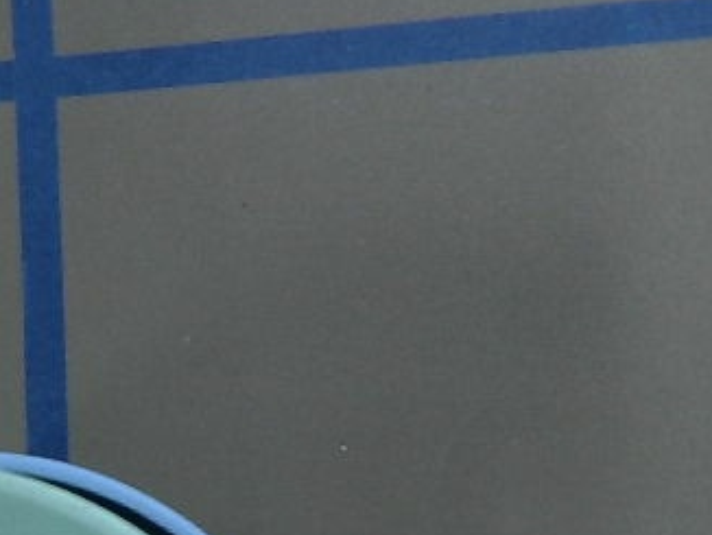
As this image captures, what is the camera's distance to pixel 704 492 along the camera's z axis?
229 millimetres

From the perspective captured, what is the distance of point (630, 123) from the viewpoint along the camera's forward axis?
9.45 inches

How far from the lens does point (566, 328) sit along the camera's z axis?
233 mm

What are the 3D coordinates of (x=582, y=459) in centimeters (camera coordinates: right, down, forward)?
(5.0, 4.3, 22.9)

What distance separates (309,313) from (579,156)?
0.232 ft

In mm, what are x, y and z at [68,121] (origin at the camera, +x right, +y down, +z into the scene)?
(-69, -35, 239)

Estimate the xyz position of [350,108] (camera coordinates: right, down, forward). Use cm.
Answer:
(-0.2, -3.7, 24.0)

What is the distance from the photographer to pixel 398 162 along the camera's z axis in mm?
238

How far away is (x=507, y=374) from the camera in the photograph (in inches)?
9.12

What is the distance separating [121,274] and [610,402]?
0.379 feet

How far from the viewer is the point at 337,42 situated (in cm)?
24.2

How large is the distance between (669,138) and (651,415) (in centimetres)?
6.3

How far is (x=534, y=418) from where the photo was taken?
0.230m

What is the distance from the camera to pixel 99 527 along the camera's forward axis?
177mm

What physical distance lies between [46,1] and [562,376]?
150 millimetres

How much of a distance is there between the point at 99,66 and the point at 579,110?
11.2 cm

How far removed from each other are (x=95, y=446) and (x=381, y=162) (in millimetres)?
94

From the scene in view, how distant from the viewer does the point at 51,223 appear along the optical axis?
235 millimetres
